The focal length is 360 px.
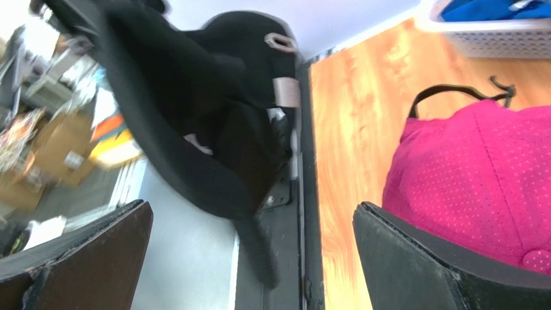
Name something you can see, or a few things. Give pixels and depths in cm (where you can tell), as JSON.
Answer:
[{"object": "blue hat", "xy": [542, 5], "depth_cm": 39.3}, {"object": "magenta hat", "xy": [517, 183], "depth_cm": 21.8}, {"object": "black hat", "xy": [201, 90]}]

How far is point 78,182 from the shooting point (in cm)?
306.1

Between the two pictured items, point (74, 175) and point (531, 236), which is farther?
point (74, 175)

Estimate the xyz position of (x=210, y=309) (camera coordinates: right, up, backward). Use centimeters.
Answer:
(-11.2, -26.5, -59.6)

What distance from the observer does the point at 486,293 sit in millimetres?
65

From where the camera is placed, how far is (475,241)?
0.232 m

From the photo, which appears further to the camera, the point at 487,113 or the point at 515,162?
the point at 487,113

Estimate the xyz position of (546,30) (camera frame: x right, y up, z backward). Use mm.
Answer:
(301, 139, -418)

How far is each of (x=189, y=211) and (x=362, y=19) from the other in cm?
54.7

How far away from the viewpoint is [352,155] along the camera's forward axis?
60.3cm

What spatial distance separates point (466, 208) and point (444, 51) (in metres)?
0.453

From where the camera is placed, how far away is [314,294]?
0.515 meters

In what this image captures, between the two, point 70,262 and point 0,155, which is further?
point 0,155

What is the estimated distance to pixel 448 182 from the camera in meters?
0.246

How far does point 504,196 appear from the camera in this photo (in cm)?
22.0

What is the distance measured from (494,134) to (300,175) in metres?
0.425

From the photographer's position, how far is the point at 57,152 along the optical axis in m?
2.881

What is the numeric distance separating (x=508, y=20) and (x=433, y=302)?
0.471 meters
